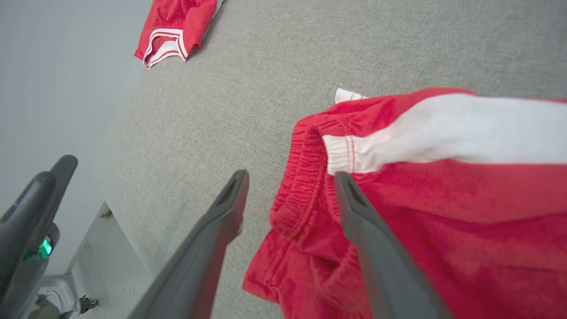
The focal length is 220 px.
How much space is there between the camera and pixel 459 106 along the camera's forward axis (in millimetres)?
80

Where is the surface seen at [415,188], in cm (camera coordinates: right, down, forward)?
(5.7, 1.4, 9.4)

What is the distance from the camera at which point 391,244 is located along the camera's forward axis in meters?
0.067

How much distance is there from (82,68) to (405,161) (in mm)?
983

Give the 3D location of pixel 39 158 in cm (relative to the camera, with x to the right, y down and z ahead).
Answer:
(-83.6, 0.3, 70.5)

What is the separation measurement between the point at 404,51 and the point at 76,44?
944mm

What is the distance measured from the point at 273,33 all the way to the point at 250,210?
0.675 ft

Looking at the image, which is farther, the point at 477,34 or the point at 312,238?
the point at 477,34

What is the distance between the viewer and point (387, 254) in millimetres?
65

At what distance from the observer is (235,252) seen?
0.187m

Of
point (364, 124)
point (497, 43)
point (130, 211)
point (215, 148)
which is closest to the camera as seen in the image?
point (364, 124)

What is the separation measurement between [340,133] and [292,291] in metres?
0.099

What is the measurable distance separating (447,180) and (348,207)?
0.041 m

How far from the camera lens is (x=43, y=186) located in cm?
11.5

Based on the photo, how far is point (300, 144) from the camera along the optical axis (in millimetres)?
141

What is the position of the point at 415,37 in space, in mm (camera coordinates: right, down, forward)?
(106, -96, 172)

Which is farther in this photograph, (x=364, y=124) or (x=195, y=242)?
(x=364, y=124)

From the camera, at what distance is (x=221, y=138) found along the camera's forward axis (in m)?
0.237

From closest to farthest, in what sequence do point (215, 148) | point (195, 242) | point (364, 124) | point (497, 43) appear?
point (195, 242) → point (364, 124) → point (497, 43) → point (215, 148)

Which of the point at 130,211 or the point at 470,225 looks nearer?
the point at 470,225

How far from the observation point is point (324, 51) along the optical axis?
210 millimetres

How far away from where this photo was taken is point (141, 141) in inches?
12.85

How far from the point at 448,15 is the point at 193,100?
0.279 metres
